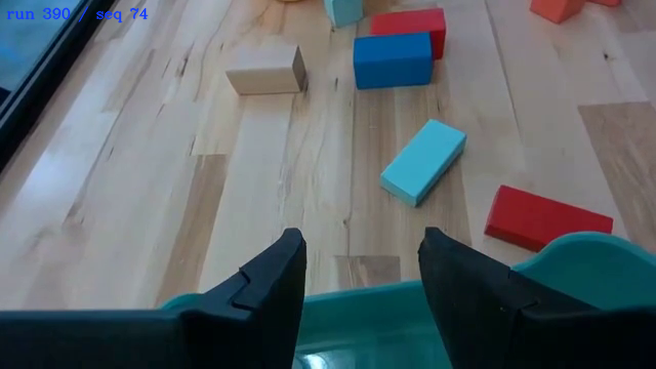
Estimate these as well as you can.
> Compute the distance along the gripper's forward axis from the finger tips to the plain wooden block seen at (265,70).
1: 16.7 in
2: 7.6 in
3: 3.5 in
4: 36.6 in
2
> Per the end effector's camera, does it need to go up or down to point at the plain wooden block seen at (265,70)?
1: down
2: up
2
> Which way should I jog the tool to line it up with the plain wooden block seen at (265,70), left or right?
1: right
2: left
2
